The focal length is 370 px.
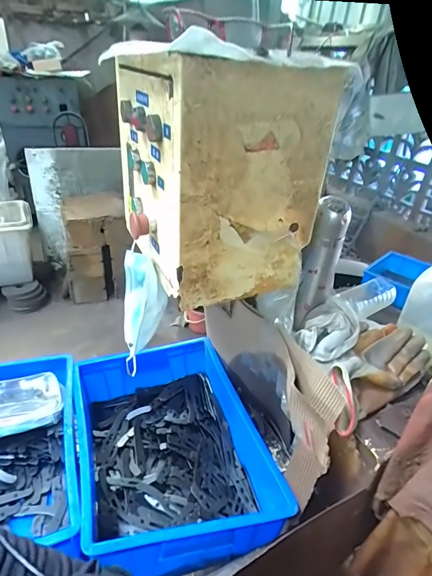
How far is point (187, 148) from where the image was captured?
38.7 centimetres

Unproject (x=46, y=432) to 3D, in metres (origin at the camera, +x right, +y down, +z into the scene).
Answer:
(-0.331, 0.280, 0.716)

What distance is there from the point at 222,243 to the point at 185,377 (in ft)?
1.598

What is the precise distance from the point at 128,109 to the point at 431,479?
1.907 ft

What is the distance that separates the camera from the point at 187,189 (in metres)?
0.403

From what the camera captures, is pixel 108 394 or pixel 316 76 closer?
pixel 316 76

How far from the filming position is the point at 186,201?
16.19 inches

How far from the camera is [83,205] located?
214.2 cm

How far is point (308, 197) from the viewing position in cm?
48.3

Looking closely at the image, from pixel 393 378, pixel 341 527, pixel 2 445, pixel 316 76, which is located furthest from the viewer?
pixel 2 445

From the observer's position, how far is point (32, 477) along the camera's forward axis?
67.1cm

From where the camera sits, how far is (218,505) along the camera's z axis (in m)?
0.628

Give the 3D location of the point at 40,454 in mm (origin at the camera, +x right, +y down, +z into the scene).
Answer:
(-334, 316, 698)

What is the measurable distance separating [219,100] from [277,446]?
602 mm

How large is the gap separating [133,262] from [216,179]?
0.737 ft

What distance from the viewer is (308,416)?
50.5 cm

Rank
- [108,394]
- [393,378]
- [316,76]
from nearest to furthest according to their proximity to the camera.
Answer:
[316,76] < [393,378] < [108,394]

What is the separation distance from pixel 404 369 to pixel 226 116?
44.2 centimetres

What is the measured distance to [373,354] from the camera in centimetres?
56.5

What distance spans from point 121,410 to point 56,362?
0.175 m

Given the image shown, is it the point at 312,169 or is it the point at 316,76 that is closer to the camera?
the point at 316,76

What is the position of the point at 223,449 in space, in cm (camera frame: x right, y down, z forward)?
(1.5, 31.4, 71.3)

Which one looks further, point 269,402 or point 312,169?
point 269,402
